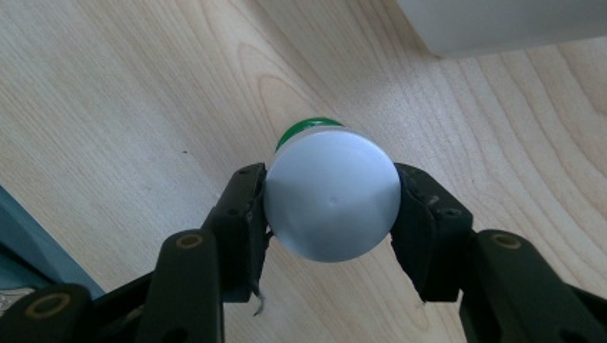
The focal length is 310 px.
What depth does the camera see pixel (530, 137) at in mm? Tell me briefly. -> From the lens, pixel (530, 137) is about 141 millimeters away.
how far away is the light wooden table near (129, 113) from the camera in this shot
Give it in mm. Answer in a sentence. -> Relative to the camera, the light wooden table near (129, 113) sits at a depth of 132 millimeters.
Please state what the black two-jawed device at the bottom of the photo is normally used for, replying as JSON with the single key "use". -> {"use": "grasping and holding objects"}
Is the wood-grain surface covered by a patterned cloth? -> No, it is not.
When you look at this picture and think about how far things are from the camera, which would you say is nearer, pixel (340, 182) or pixel (309, 16)? Answer in a sentence. -> Between pixel (340, 182) and pixel (309, 16), the one closer to the camera is pixel (340, 182).
Quick one: pixel (315, 112) or pixel (382, 229), which is farther out from the camera? Answer in a sentence. -> Given pixel (382, 229) and pixel (315, 112), the farther one from the lens is pixel (315, 112).
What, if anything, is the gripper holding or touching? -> The gripper is holding a round object with a pale grey-white top and a green part visible behind it.
